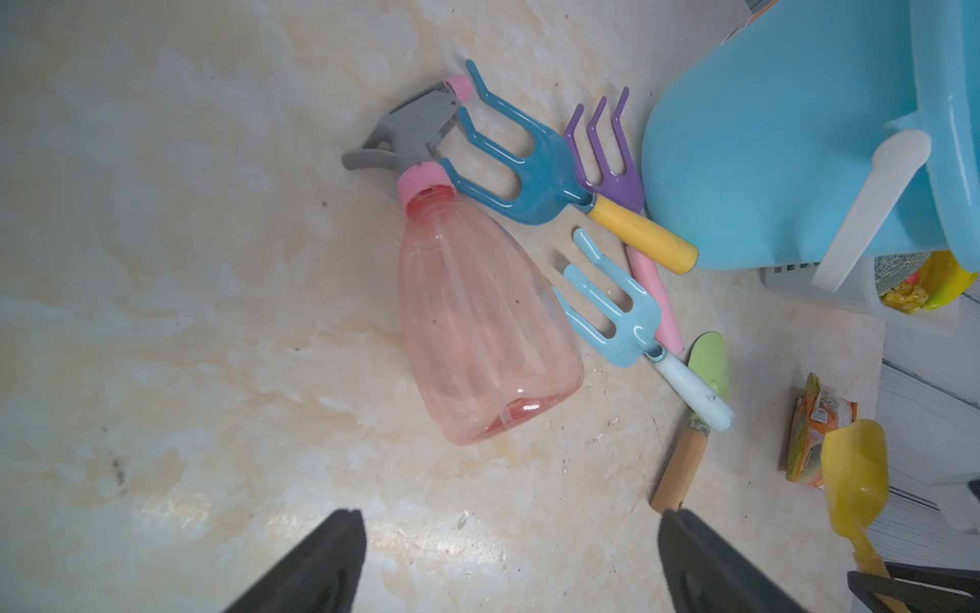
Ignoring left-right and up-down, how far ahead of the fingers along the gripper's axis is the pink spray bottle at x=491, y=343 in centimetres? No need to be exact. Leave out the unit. 7
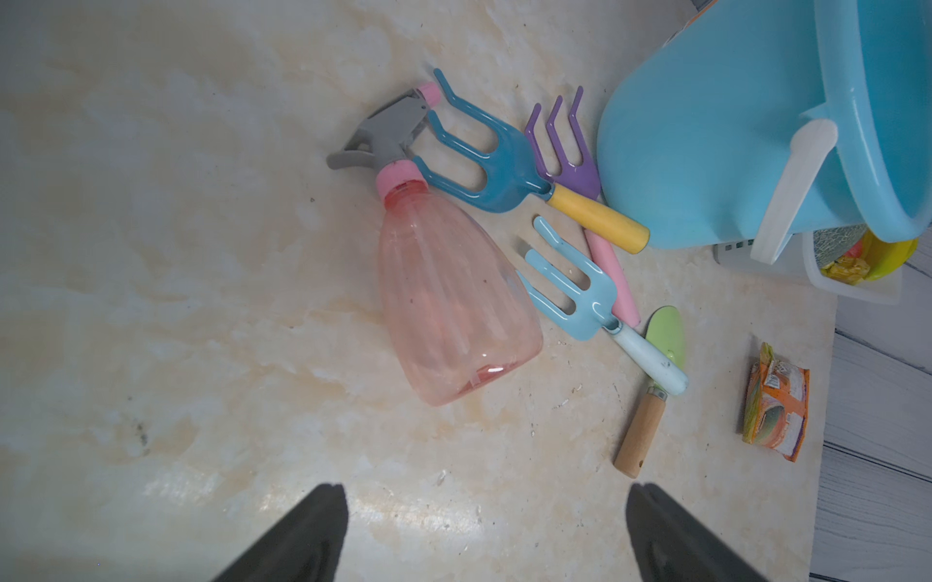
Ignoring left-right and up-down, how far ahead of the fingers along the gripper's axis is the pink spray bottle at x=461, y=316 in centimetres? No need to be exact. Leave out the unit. 8
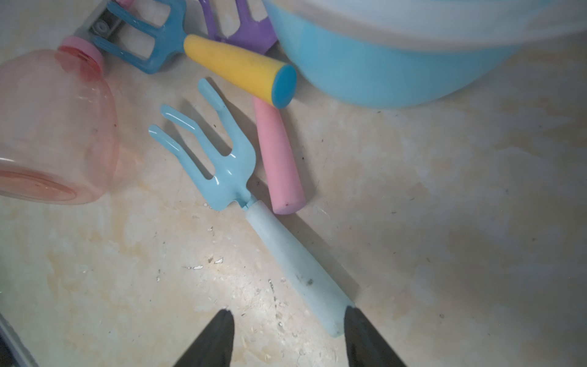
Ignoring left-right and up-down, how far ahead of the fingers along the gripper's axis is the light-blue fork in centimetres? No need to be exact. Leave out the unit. 9
